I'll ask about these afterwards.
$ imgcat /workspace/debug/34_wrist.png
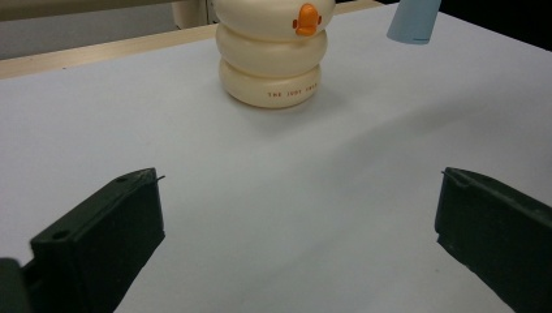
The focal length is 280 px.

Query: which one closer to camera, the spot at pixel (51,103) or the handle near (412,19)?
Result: handle near (412,19)
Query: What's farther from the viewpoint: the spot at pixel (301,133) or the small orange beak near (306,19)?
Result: spot at pixel (301,133)
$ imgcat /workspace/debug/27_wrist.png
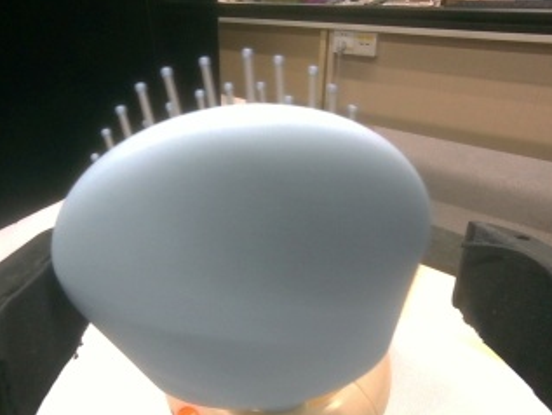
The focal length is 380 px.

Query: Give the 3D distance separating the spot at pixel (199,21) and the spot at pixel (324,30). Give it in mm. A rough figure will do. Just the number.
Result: 536
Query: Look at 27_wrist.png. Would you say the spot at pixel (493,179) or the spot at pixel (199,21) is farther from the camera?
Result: spot at pixel (493,179)
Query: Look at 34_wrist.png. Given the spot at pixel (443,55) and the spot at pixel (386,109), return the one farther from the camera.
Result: spot at pixel (443,55)
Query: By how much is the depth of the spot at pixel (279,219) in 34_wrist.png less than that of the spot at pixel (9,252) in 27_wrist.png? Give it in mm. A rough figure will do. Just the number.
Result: 177
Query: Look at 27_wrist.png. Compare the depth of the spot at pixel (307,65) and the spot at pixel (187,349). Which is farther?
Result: spot at pixel (307,65)
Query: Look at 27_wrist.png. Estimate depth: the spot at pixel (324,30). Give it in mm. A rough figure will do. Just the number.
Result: 1501
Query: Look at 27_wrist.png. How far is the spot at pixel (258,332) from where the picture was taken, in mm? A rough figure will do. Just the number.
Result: 77
